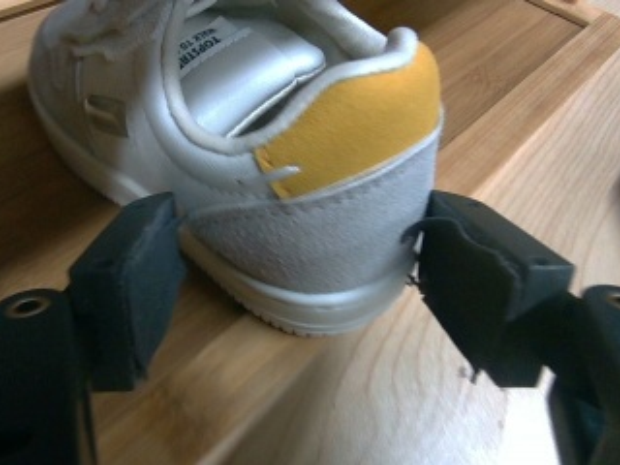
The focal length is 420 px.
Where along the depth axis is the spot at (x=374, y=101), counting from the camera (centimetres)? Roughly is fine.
about 8cm
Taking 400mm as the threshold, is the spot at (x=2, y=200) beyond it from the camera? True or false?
false
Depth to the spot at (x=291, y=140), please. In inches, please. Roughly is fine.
about 3in
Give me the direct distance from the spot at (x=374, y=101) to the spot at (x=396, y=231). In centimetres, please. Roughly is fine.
about 3cm
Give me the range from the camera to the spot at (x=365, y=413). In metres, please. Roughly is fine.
about 0.12m
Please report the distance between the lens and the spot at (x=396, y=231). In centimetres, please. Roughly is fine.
about 9cm
